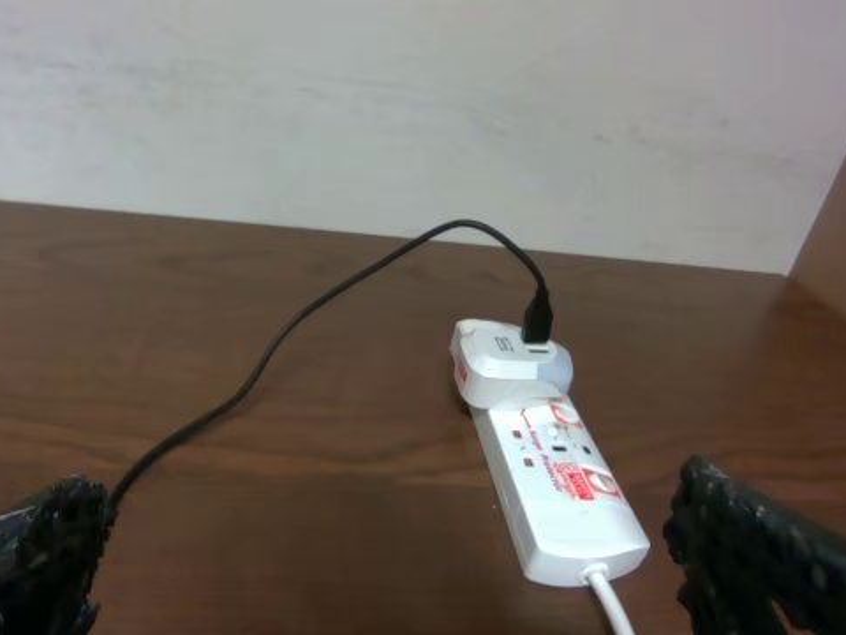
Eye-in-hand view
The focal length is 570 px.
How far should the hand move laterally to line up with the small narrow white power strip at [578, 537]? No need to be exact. 10 cm to the right.
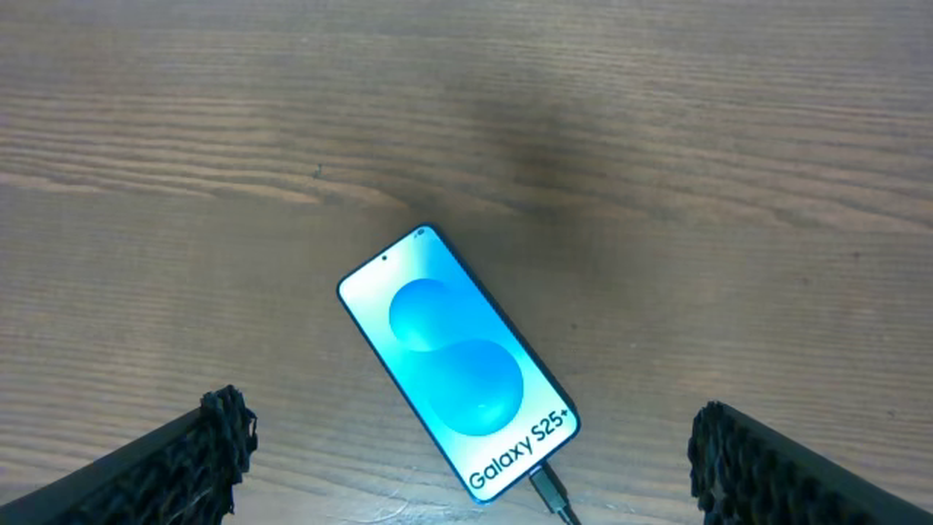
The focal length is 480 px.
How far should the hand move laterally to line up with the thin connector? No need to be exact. 4 cm to the right.
